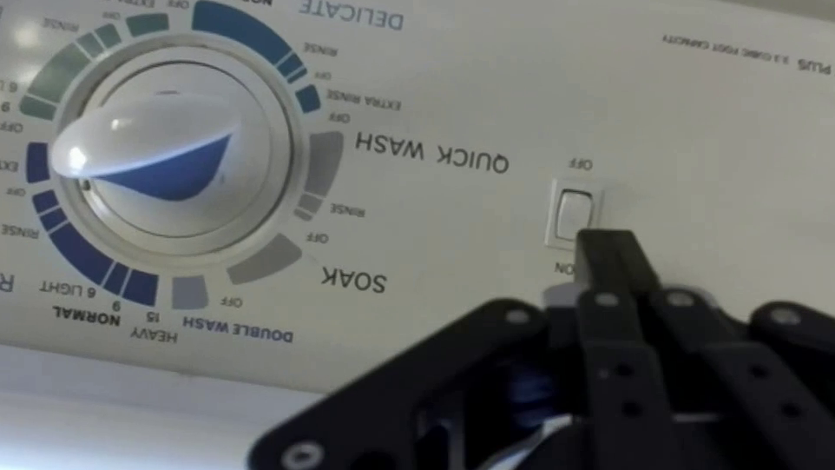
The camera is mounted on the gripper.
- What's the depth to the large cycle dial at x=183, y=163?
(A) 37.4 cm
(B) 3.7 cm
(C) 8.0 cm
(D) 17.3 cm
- (D) 17.3 cm
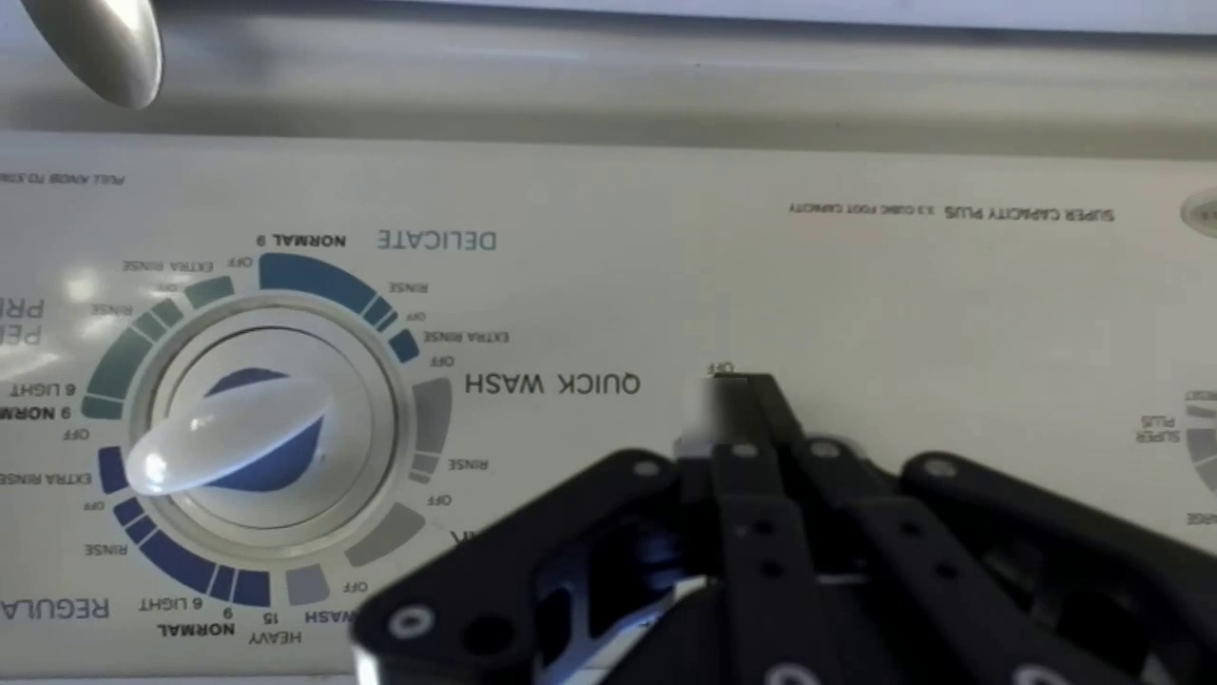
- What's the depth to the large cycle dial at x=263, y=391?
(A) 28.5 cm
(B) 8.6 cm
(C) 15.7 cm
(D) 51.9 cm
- (C) 15.7 cm
